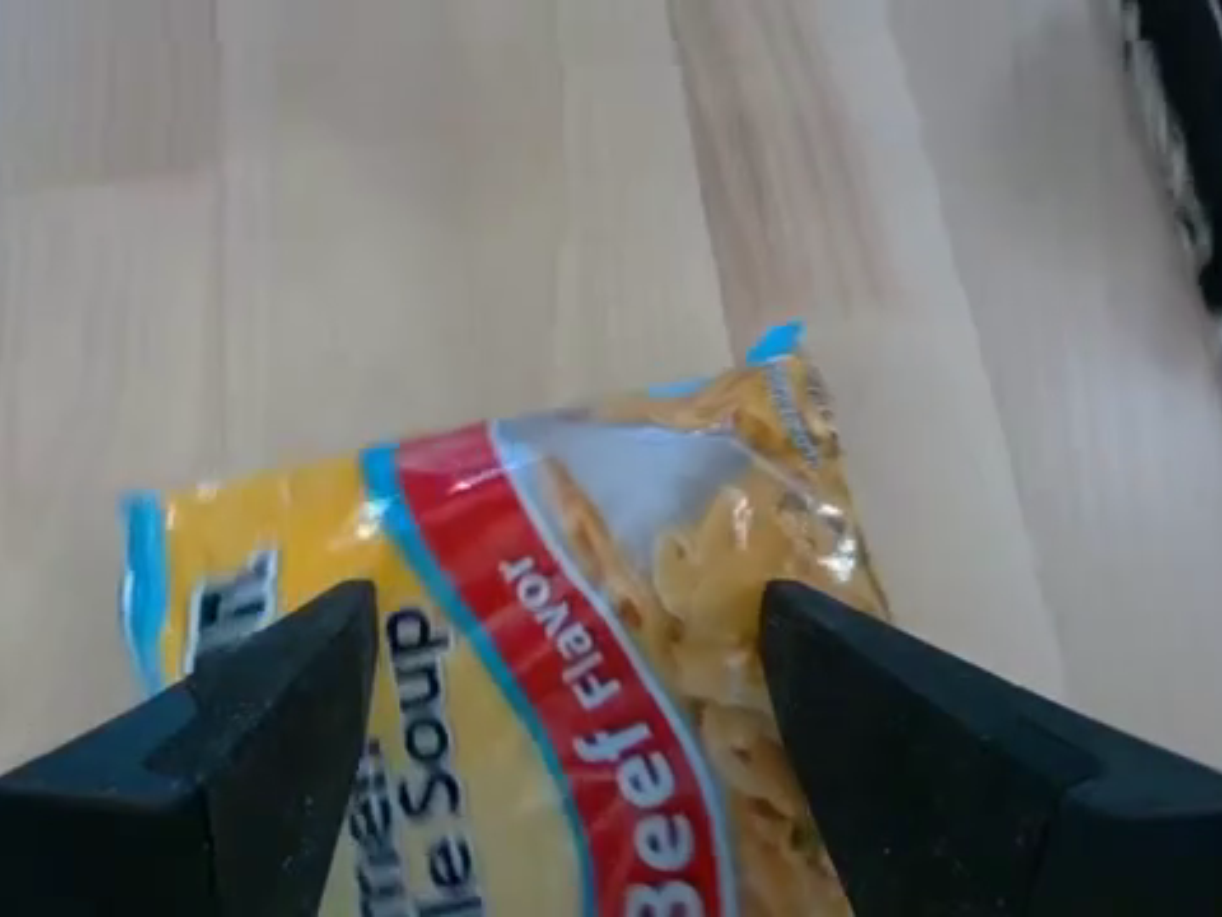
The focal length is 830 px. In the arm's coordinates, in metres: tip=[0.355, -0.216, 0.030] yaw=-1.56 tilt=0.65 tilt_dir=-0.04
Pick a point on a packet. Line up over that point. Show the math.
Packet: at (568, 538)
Spot straight below the gripper: (560, 616)
Gap right in the image ≈ 0.001 m
Gap up in the image ≈ 0.011 m
Image right, in the arm's axes = (cos(yaw), sin(yaw)) = (cos(-1.56), sin(-1.56)) = (0.011, -1.000)
Image up, in the arm's axes = (-sin(yaw), cos(yaw)) = (1.000, 0.011)
Move = gap right × image right + gap up × image up = 0.001 × (0.011, -1.000) + 0.011 × (1.000, 0.011) = (0.011, -0.001) m
New position = tip + move = (0.355, -0.216) + (0.011, -0.001) = (0.366, -0.217) m
Length of the move = √(0.011² + (-0.001)²) = 0.011 m
Lined up already (within 0.02 m)? 0.011 < 0.02, so yes
